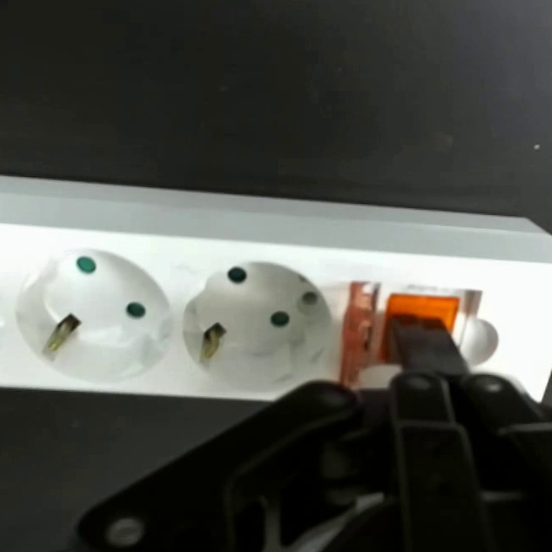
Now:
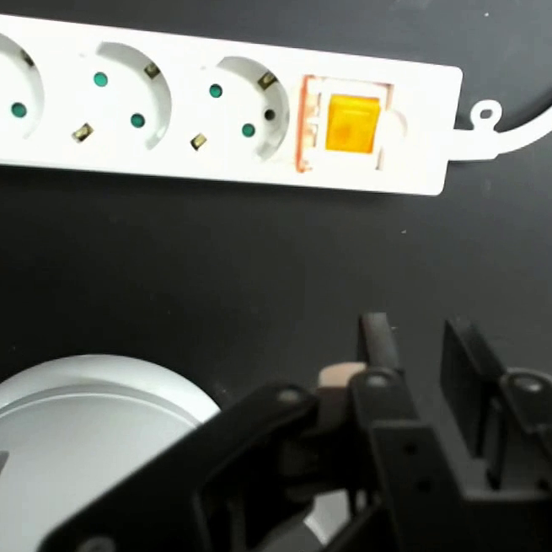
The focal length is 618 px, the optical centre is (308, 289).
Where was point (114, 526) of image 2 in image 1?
on the gripper
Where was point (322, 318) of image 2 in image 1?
hidden
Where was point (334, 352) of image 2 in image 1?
hidden
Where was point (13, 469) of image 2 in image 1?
out of view
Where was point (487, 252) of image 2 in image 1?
out of view
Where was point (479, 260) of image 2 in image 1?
out of view
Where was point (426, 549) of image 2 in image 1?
on the gripper
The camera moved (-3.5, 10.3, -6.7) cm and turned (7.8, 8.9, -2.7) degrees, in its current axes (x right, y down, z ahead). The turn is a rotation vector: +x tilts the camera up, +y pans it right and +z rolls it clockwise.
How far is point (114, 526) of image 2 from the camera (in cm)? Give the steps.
Match in image 1: it moves with the camera, so can't triangulate
Depth: about 8.6 cm
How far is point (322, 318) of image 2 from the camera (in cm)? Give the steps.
Match in image 1: hidden, so can't triangulate
Depth: about 29.8 cm
